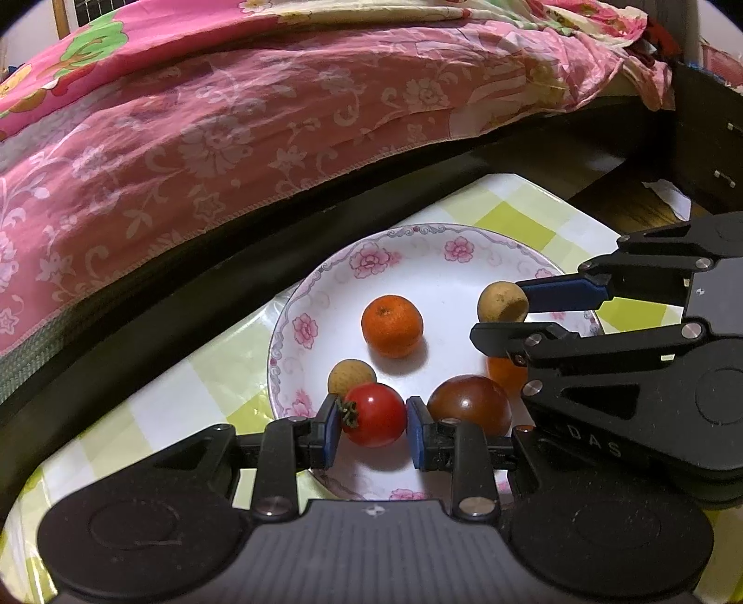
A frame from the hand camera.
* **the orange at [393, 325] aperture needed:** 1.3 in
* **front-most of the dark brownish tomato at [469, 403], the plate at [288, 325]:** the dark brownish tomato
